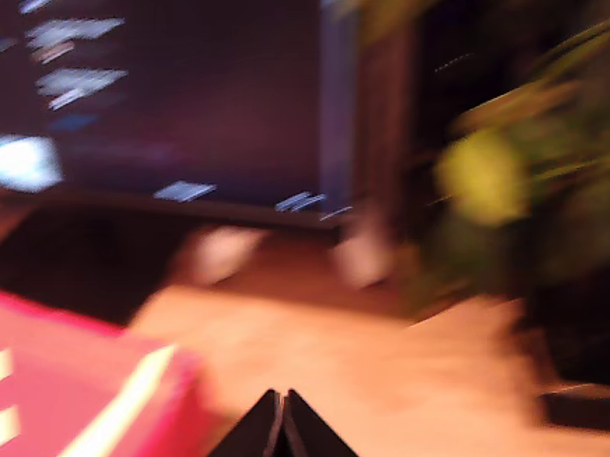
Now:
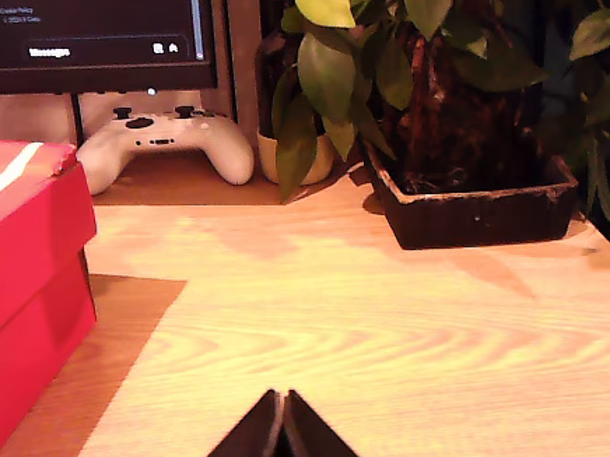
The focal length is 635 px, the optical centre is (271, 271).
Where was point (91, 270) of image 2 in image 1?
[212, 394]
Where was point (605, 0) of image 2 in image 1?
out of view
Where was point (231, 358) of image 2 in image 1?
out of view
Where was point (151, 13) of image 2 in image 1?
[288, 170]
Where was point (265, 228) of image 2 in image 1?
[390, 360]
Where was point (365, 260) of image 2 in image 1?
[495, 434]
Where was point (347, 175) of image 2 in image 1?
[488, 287]
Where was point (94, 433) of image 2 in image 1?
out of view
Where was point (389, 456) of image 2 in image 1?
out of view
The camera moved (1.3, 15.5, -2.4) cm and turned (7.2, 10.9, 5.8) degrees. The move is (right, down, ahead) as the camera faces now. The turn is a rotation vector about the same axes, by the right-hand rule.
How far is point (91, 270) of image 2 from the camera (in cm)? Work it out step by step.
Same point in image 1: (212, 394)
Lens distortion: small
Without the rotation = (212, 394) rotated by (-7.2, -10.9, -5.8) degrees = (100, 498)
Parallax in y = 498 − 270 = 228 px
Pixels from centre = 498 − 271 = 227 px
Depth = (focal length × move down − pixels from centre × move ahead) ÷ parallax = (635 × 15.5 − 227 × (-2.4)) ÷ 228 = (9842.5 − (-544.8)) ÷ 228 = 10387.3 ÷ 228 = 45.6 cm
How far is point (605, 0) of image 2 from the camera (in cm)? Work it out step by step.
Same point in image 1: out of view, so can't triangulate
Depth ≈ 37.2 cm
